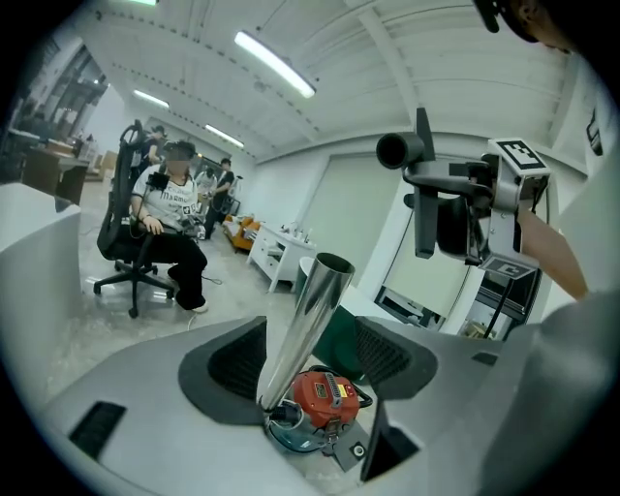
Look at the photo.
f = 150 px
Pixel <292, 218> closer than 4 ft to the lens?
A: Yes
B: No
B
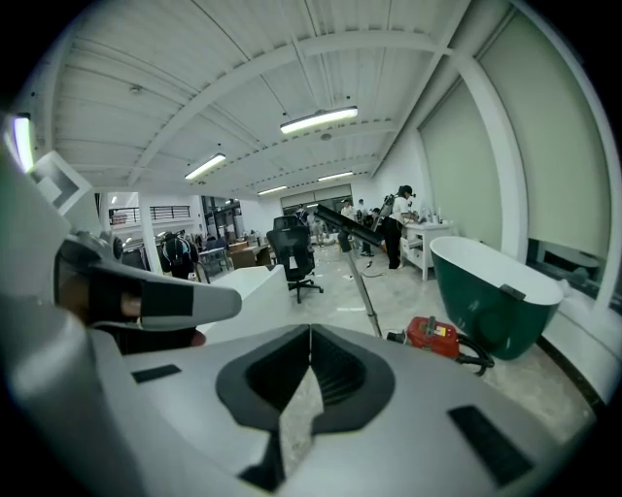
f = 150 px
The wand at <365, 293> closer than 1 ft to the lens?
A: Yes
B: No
B
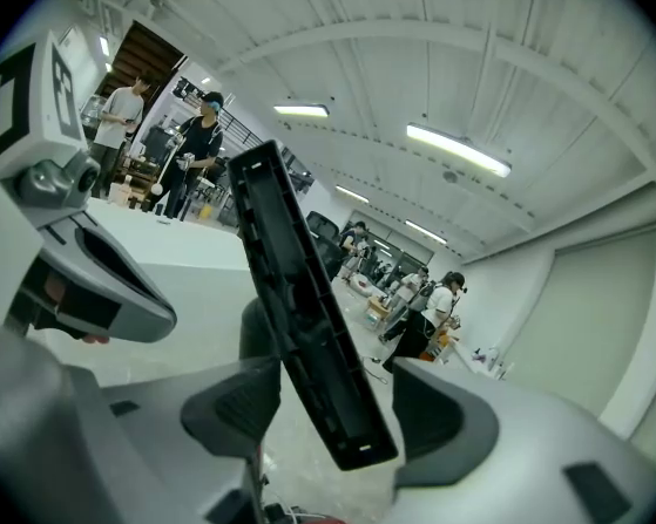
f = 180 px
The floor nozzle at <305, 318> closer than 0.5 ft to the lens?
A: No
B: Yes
B
